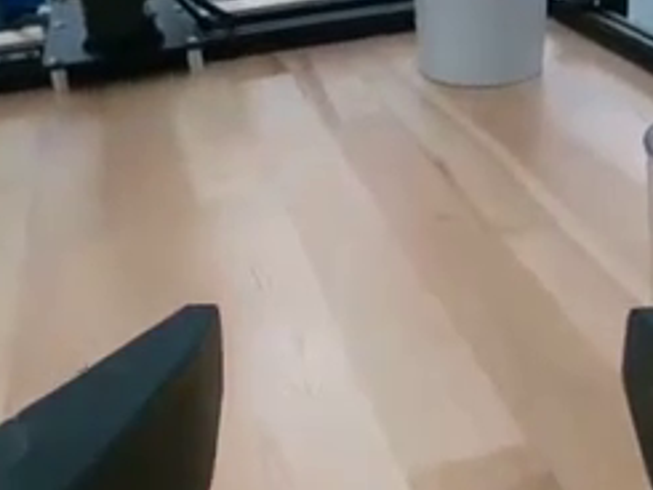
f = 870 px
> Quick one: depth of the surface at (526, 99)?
About 586 mm.
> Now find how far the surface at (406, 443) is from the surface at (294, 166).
About 248 mm.
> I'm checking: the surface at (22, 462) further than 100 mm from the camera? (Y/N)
N.
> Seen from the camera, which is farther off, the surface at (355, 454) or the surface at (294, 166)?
The surface at (294, 166).
